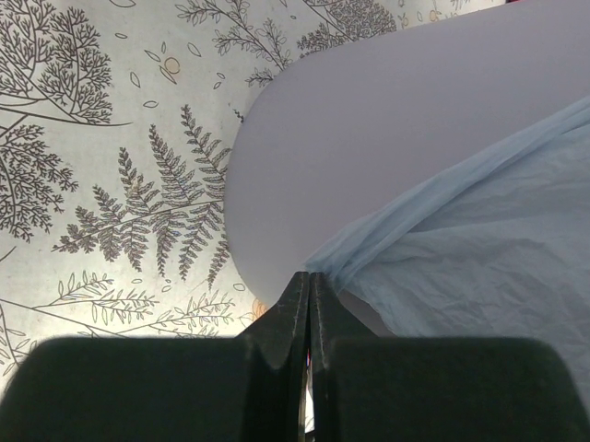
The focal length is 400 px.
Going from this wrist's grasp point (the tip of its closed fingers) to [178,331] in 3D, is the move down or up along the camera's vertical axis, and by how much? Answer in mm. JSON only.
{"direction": "down", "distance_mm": 42}

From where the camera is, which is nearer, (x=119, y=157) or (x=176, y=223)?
(x=119, y=157)

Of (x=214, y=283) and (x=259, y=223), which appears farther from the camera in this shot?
(x=214, y=283)

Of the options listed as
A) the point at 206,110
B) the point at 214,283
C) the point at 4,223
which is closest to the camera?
the point at 4,223

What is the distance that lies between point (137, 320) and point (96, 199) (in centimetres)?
6.7

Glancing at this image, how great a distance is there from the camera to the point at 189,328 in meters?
0.230

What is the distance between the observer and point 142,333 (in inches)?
8.37

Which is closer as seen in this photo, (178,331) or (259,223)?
(259,223)

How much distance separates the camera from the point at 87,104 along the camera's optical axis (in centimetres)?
17.5

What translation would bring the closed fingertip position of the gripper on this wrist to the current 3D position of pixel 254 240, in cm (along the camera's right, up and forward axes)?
(-2.7, 1.0, 6.2)

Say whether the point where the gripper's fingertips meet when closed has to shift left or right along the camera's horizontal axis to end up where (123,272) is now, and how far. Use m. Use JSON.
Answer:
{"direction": "left", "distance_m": 0.091}

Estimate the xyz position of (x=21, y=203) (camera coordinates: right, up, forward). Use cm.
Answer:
(-11.2, 0.7, 16.8)

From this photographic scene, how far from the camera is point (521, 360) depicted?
0.032m

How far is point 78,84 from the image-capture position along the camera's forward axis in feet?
0.562

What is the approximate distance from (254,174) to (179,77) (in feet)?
0.194

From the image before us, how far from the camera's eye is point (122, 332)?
206 millimetres

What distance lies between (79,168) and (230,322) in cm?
12.3

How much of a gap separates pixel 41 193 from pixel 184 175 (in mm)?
63

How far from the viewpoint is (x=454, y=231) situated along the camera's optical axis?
6.03 inches

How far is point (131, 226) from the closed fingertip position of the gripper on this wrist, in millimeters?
100

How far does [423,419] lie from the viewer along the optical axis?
1.15 inches

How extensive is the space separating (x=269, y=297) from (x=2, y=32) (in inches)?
6.54

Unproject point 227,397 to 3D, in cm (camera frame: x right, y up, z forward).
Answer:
(-0.5, -1.4, 3.1)

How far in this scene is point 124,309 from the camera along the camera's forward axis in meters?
0.204

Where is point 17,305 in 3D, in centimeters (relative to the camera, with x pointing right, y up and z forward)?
(-11.9, -3.6, 17.5)

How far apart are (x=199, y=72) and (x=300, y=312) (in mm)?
150

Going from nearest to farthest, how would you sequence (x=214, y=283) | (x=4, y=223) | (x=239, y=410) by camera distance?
(x=239, y=410) → (x=4, y=223) → (x=214, y=283)
